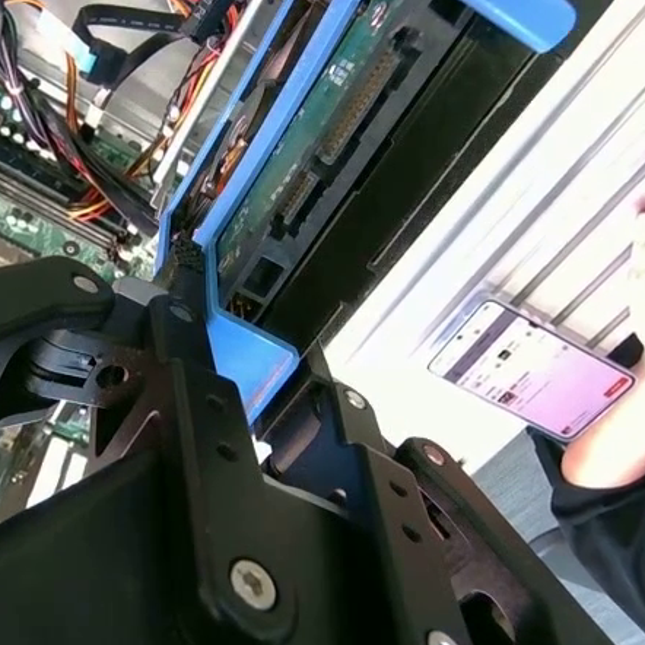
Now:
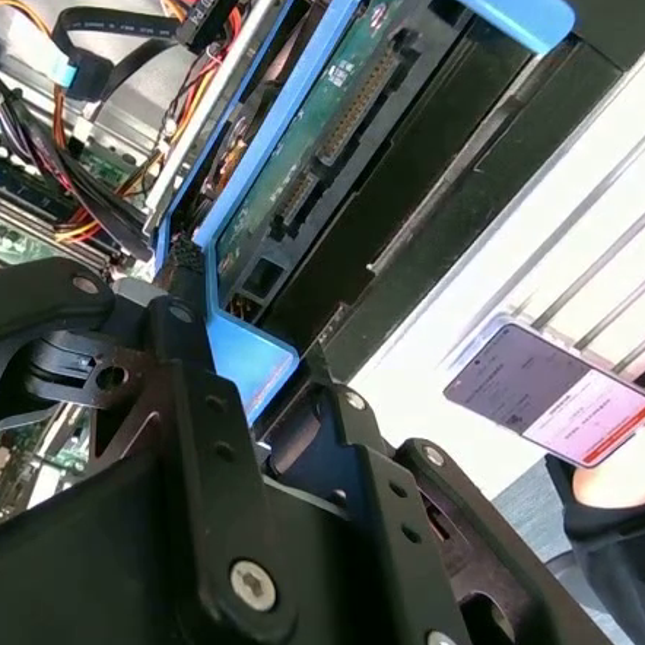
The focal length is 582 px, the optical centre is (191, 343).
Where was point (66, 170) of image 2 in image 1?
[79, 153]
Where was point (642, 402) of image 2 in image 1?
[616, 375]
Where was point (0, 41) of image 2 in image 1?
[18, 36]
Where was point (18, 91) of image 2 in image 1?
[35, 81]
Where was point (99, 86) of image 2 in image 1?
[115, 72]
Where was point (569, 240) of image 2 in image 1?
[544, 221]
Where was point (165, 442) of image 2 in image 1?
on the gripper
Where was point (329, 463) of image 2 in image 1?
on the gripper
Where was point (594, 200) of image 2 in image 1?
[566, 184]
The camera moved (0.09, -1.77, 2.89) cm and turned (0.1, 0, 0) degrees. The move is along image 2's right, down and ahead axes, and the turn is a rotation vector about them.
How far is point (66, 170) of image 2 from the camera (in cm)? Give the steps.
Same point in image 1: (79, 153)
Lens distortion: small
Corrected for the turn = (79, 153) rotated by (-0.1, 0, 0) degrees = (79, 154)
Disparity in y = 154 - 170 = -16 px
Pixels from centre = 154 - 343 = -189 px
Depth = (focal length × move down - pixels from centre × move ahead) / disparity = (582 × (-1.77) - (-189) × 2.89) / (-16) = (-1030.14 - (-546.21)) / (-16) = -483.93 / (-16) = 30.2 cm
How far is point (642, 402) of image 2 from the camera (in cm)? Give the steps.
Same point in image 1: (616, 375)
Lens distortion: too large to triangulate
Depth ≈ 43.2 cm
